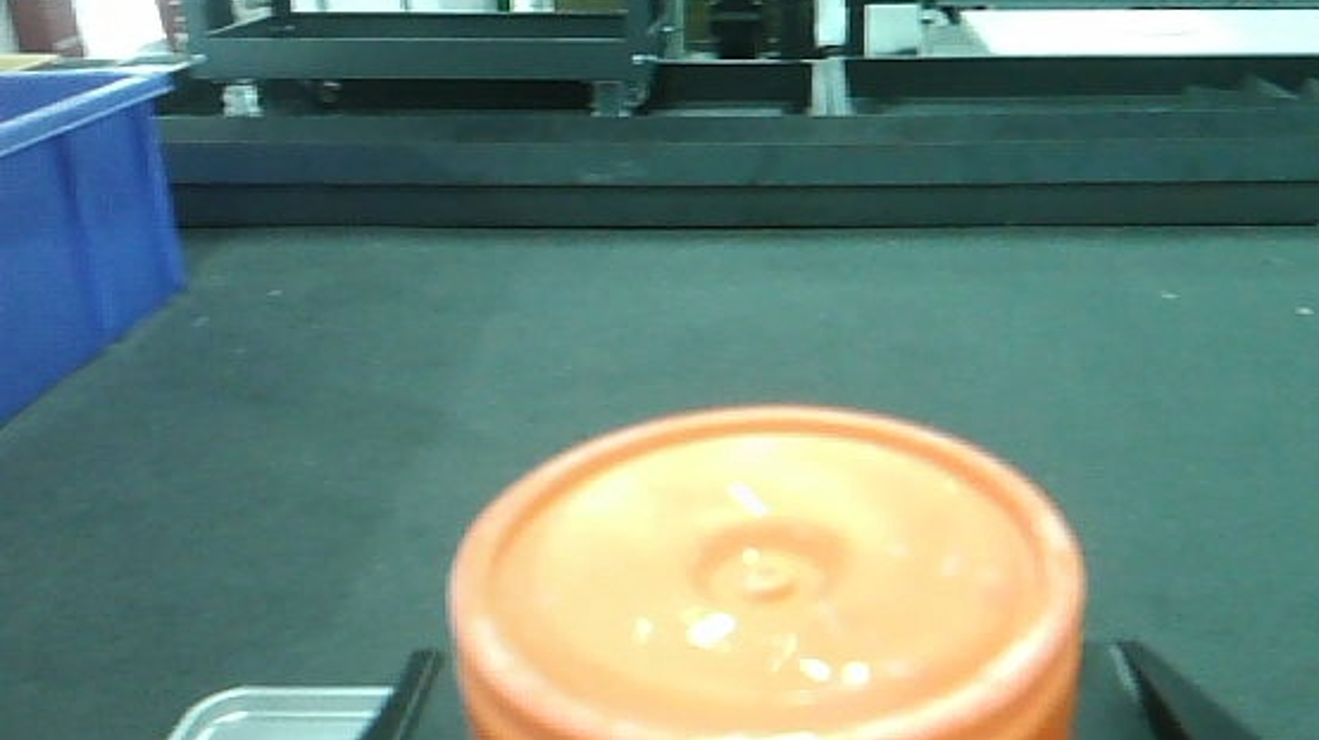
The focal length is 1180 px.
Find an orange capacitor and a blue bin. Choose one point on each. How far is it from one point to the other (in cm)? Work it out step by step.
Orange capacitor: pixel (770, 638), depth ≈ 7.8 cm
Blue bin: pixel (91, 262), depth ≈ 82.8 cm
Gap in the image plane ≈ 48.0 cm
Depth gap = 82.8 - 7.8 = 75.0 cm
Total distance = √(gap in the image plane² + depth gap²) = √(48.0² + 75.0²) = 89.0 cm
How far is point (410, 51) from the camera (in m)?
1.793
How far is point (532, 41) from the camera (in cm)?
175.8
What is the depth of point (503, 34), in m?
1.904
